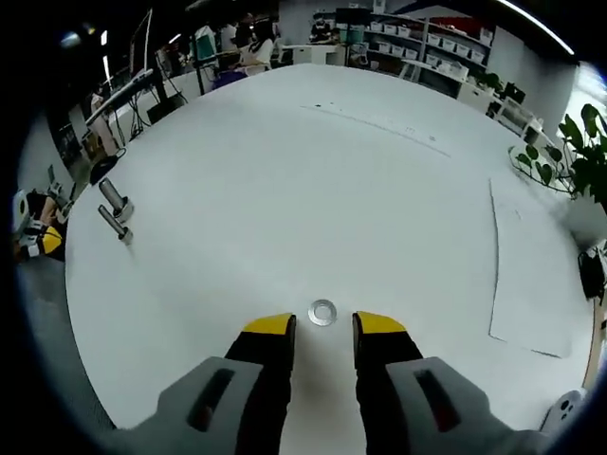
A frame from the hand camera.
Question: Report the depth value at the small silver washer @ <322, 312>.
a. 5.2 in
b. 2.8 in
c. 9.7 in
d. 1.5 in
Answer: a

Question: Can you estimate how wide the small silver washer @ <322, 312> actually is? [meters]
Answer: 0.020 m.

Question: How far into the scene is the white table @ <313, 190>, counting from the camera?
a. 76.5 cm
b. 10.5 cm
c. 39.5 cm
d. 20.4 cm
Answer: d

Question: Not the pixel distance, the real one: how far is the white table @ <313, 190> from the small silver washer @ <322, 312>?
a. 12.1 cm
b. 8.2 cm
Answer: a

